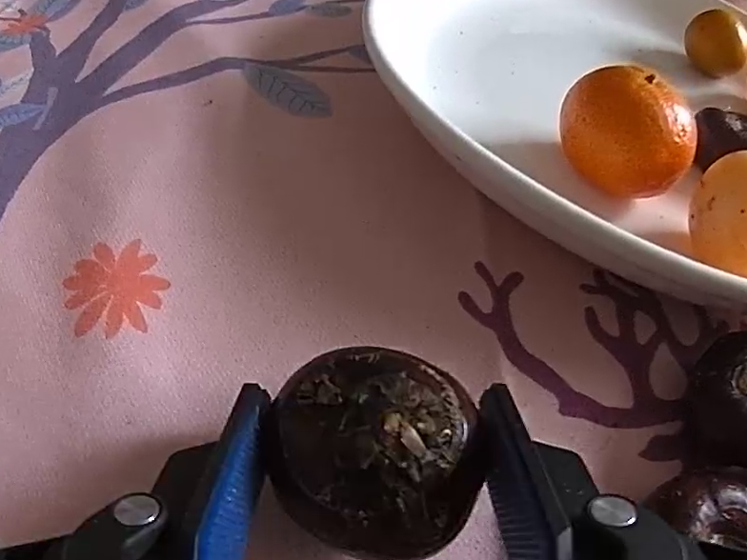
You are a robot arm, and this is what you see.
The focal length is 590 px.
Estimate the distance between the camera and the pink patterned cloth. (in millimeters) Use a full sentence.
Relative to the camera, the pink patterned cloth sits at a depth of 187 millimetres.
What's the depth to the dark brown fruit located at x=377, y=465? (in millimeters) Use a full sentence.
The depth of the dark brown fruit located at x=377, y=465 is 99 millimetres.
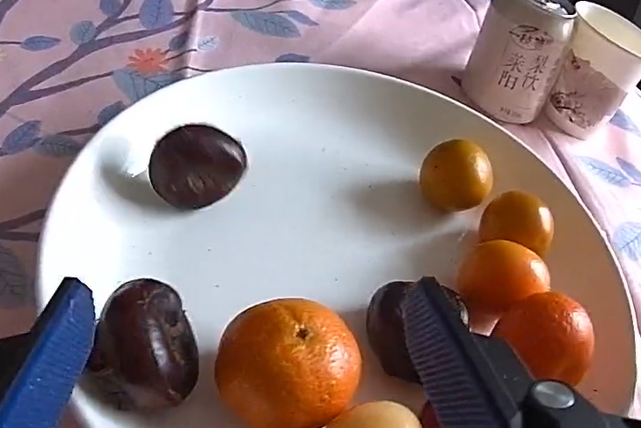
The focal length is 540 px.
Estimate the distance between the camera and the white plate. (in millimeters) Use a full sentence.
Relative to the camera, the white plate sits at a depth of 256 millimetres.
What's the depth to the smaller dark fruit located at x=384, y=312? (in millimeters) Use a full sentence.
The depth of the smaller dark fruit located at x=384, y=312 is 193 millimetres.
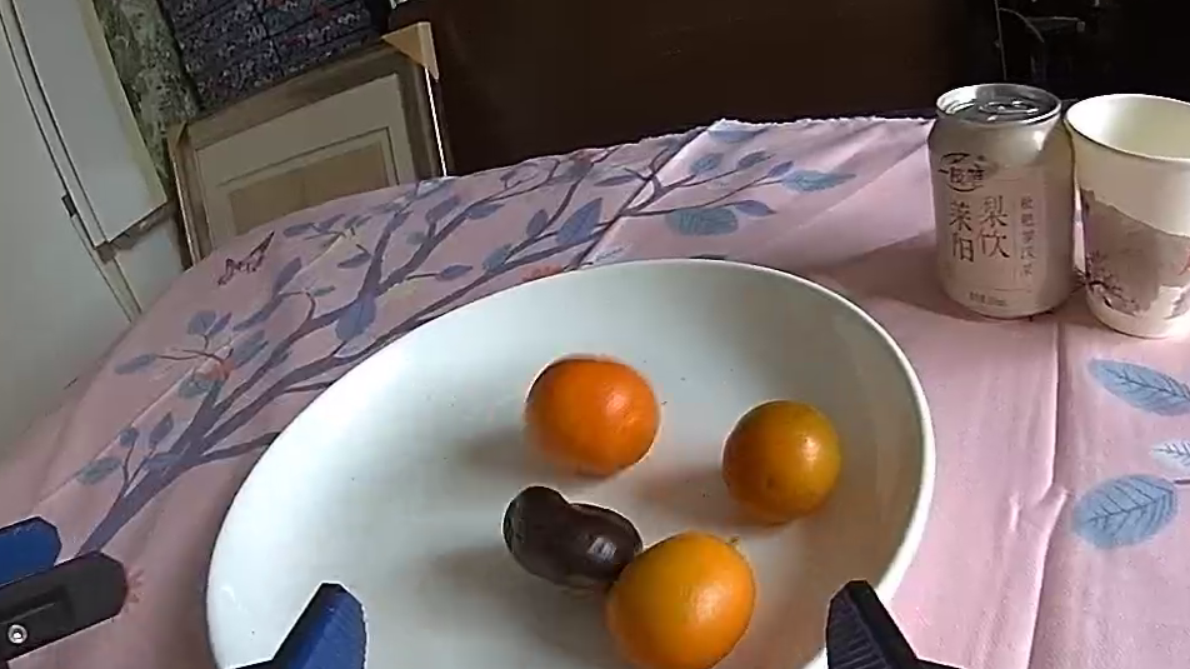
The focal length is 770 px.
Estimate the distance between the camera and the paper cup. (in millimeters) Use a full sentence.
Relative to the camera, the paper cup sits at a depth of 208 millimetres.
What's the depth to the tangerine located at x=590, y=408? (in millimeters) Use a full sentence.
The depth of the tangerine located at x=590, y=408 is 259 millimetres.
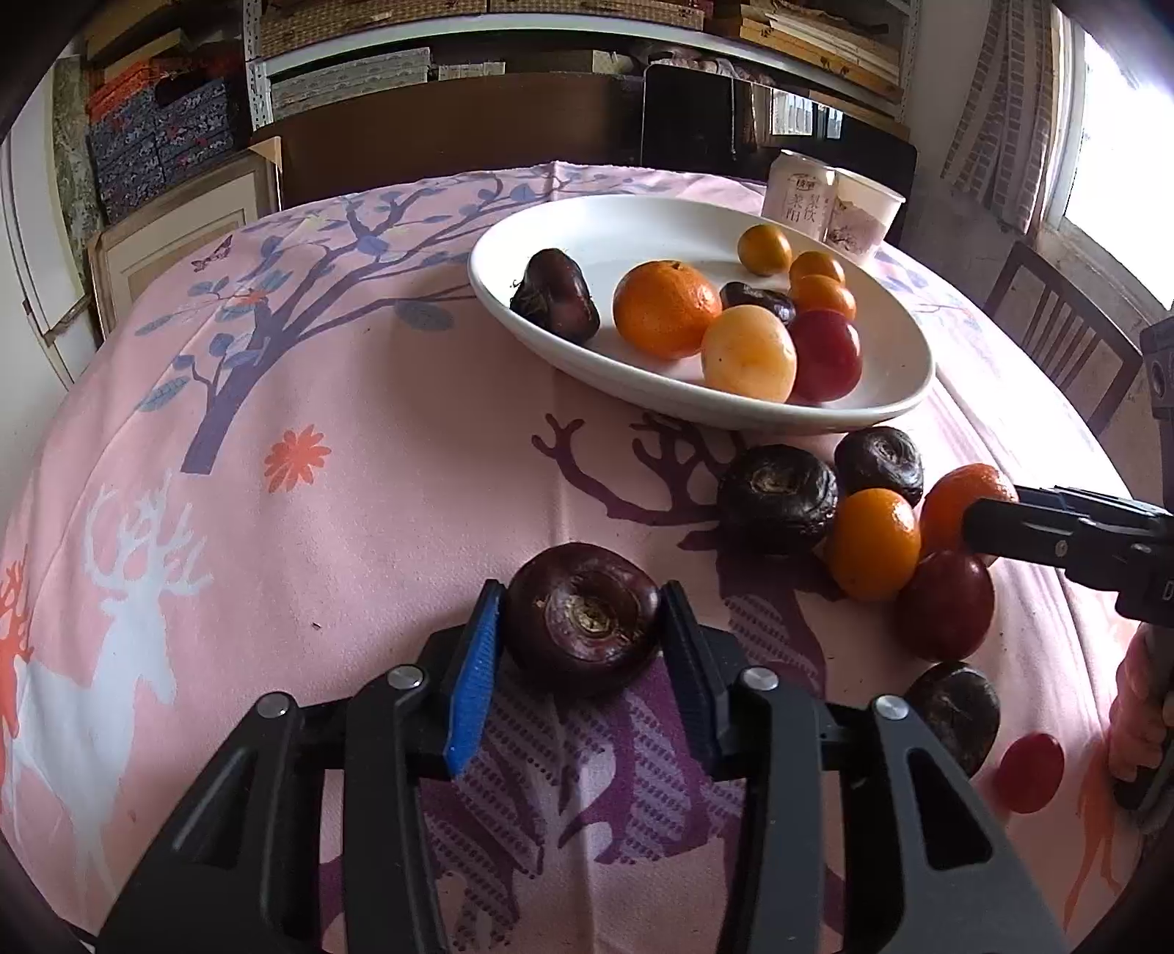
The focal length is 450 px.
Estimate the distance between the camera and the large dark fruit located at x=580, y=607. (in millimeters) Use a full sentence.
Relative to the camera, the large dark fruit located at x=580, y=607 sits at a depth of 108 millimetres.
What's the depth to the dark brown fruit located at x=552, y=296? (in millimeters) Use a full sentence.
The depth of the dark brown fruit located at x=552, y=296 is 162 millimetres.
